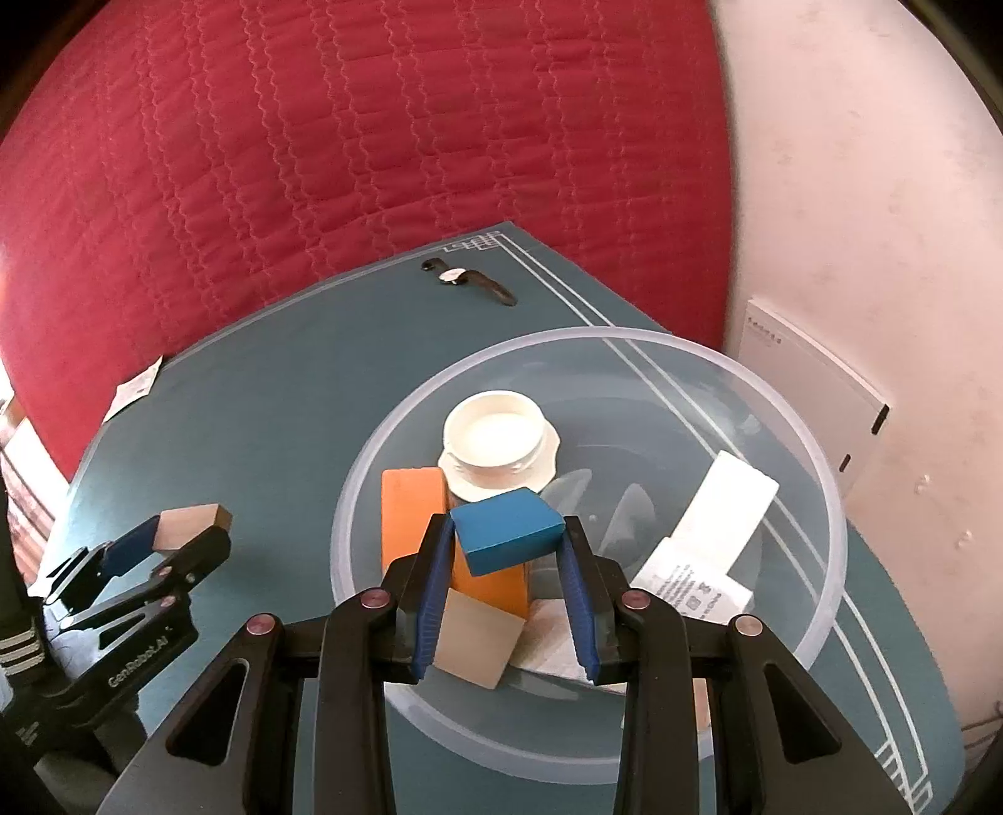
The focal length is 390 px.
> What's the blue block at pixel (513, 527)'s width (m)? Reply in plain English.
The width across the blue block at pixel (513, 527) works out to 0.030 meters.
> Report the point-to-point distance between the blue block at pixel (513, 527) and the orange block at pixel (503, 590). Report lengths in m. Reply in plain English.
Straight-line distance, the blue block at pixel (513, 527) to the orange block at pixel (503, 590): 0.047 meters.
